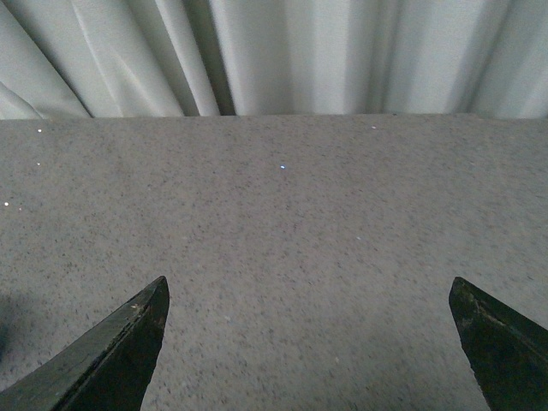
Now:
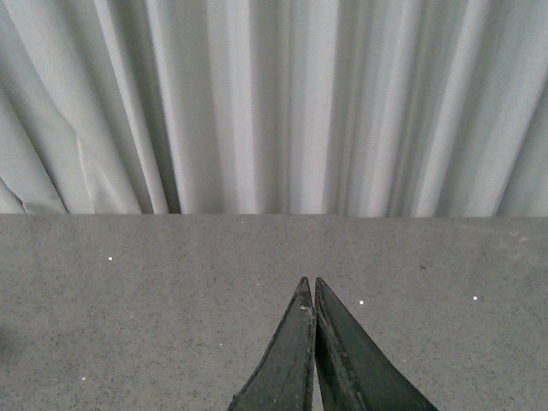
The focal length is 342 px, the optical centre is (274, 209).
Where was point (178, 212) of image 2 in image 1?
[233, 114]
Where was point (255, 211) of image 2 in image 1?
[342, 110]
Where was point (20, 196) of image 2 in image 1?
[27, 98]
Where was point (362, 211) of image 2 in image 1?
[507, 106]
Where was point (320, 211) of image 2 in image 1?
[443, 109]
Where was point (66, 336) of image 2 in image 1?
[104, 312]
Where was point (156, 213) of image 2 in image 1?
[203, 115]
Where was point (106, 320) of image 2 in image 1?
hidden
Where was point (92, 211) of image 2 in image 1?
[121, 114]
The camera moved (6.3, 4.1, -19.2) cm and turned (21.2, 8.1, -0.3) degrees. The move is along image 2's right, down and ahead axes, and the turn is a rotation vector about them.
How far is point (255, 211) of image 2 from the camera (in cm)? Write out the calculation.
Match in image 1: (342, 110)
Lens distortion: small
Without the rotation = (342, 110) rotated by (-21.2, -8.1, 0.3) degrees = (291, 240)
Parallax in x = 291 - 255 = 36 px
Pixels from centre = 291 - 274 = 17 px
Depth = (focal length · move right - pixels from centre · move ahead) / parallax = (342 · 6.3 - 17 · (-19.2)) / 36 = (2154.6 - (-326.4)) / 36 = 2481 / 36 = 68.9 cm
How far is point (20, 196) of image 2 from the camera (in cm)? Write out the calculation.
Match in image 1: (27, 98)
Lens distortion: small
Without the rotation = (27, 98) rotated by (-21.2, -8.1, 0.3) degrees = (-39, 222)
Parallax in x = -39 - 20 = -59 px
Pixels from centre = -39 - 274 = -313 px
Depth = (focal length · move right - pixels from centre · move ahead) / parallax = (342 · 6.3 - (-313) · (-19.2)) / (-59) = (2154.6 - 6009.6) / (-59) = -3855 / (-59) = 65.3 cm
